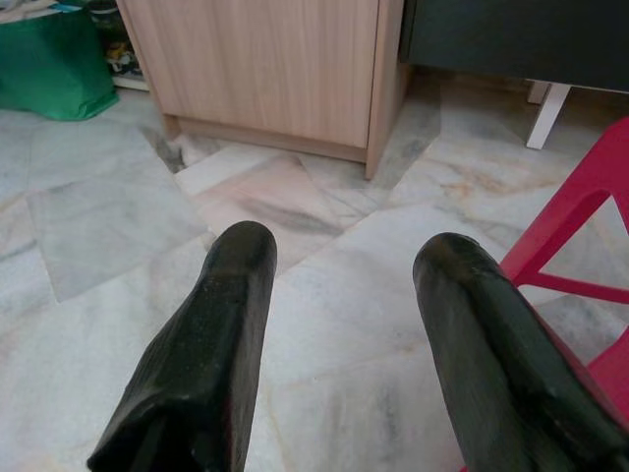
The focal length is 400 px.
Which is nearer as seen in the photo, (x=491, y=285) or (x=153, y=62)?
(x=491, y=285)

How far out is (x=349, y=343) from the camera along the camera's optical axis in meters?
0.69

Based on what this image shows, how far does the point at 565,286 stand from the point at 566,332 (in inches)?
5.04

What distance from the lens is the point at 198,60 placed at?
2.941 ft

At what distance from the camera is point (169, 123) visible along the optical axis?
1090mm

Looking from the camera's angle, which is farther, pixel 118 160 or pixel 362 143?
pixel 118 160

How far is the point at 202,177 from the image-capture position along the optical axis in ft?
3.31

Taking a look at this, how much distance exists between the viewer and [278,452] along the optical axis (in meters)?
0.58

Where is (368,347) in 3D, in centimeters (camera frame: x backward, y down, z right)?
(-68.6, 19.6, 9.1)

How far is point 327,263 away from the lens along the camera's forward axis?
2.670ft

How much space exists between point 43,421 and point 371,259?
62.9cm

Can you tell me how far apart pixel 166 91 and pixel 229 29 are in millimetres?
278

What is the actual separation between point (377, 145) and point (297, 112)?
0.21 m

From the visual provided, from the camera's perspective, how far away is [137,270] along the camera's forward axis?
2.671 feet

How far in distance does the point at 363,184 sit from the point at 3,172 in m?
0.95

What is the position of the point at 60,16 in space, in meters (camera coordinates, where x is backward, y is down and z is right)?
(-1.080, -0.598, -0.698)

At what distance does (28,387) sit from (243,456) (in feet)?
2.55

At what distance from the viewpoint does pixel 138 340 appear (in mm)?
709

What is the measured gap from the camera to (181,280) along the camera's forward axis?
0.79 m

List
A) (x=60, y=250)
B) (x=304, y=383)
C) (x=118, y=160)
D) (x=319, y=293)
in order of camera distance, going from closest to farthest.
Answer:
(x=304, y=383) < (x=319, y=293) < (x=60, y=250) < (x=118, y=160)

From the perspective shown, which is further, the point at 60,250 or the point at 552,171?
the point at 552,171

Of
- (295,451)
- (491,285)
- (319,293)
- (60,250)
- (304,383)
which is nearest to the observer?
(491,285)

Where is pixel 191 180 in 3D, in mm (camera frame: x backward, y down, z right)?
(-1001, -137, -314)
